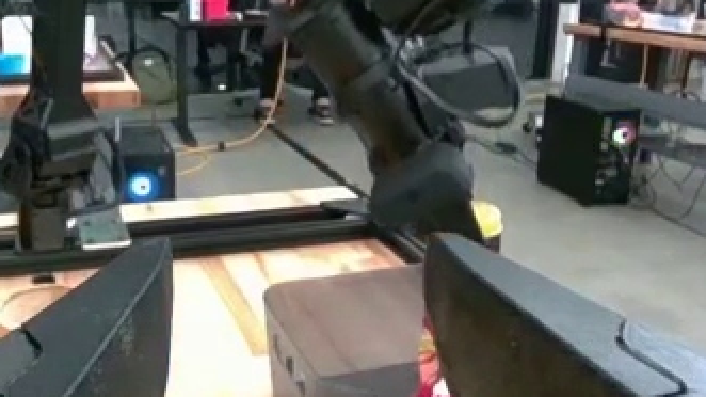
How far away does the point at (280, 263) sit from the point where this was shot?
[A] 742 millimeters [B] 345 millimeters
A
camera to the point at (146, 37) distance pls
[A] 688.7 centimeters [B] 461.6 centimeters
B
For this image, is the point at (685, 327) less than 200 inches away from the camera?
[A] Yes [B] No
A
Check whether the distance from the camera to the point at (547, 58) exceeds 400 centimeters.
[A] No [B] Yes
B
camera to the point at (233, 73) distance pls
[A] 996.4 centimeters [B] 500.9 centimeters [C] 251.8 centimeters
B
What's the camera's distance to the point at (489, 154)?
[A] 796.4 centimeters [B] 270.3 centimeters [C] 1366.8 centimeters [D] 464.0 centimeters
D
